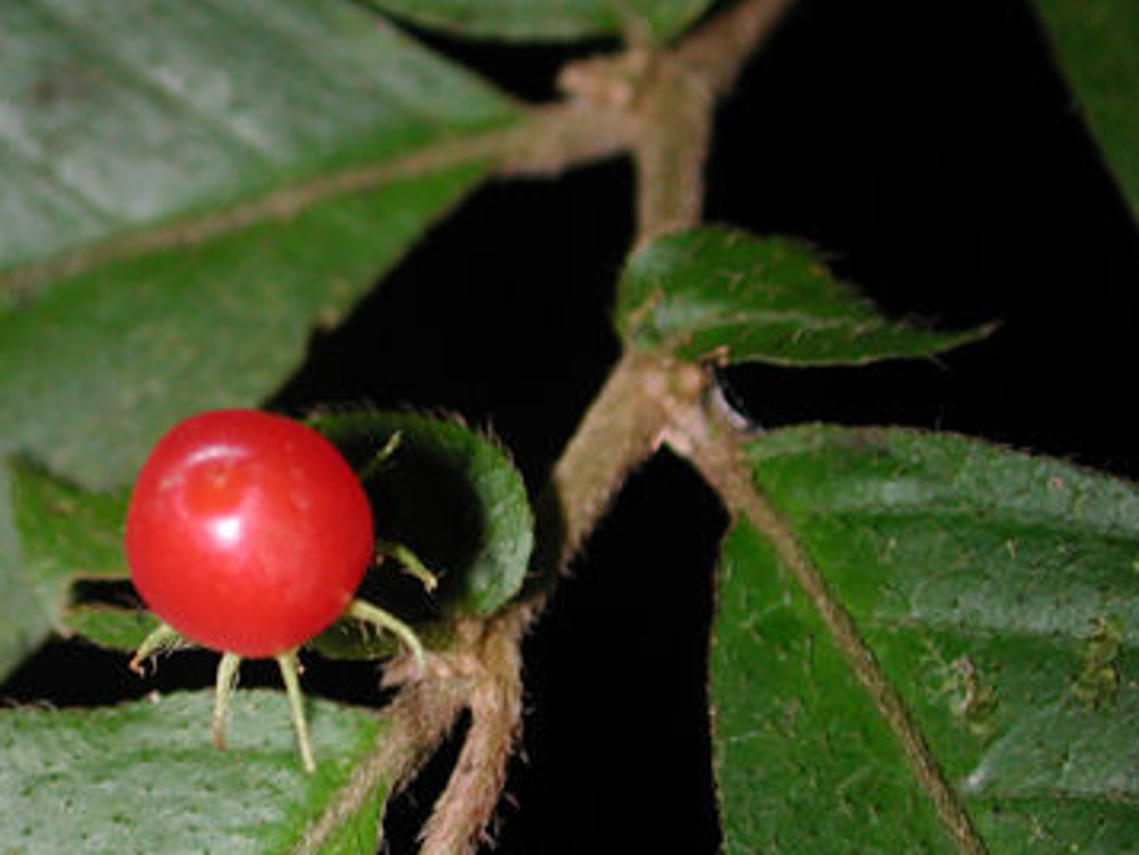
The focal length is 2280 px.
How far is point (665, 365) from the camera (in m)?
0.09
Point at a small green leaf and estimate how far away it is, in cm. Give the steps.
Position in the image: (757, 304)
Edges: (623, 282), (984, 333)
Size in pixels = sqrt((984 - 623)**2 + (333 - 282)**2) = 365 px
Physical size ~ 1.4 cm
Distance = focal length * physical size / size in pixels = 2280 * 1.4 / 365 = 8.7 cm
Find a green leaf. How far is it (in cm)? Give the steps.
Position in the image: (409, 502)
Edges: (27, 559), (531, 515)
Size in pixels = sqrt((531 - 27)**2 + (559 - 515)**2) = 506 px
Physical size ~ 1.8 cm
Distance = focal length * physical size / size in pixels = 2280 * 1.8 / 506 = 8.1 cm
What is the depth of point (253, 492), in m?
0.07
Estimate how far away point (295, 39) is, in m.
0.10
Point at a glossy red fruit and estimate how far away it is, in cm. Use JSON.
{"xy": [247, 531], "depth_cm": 7.1}
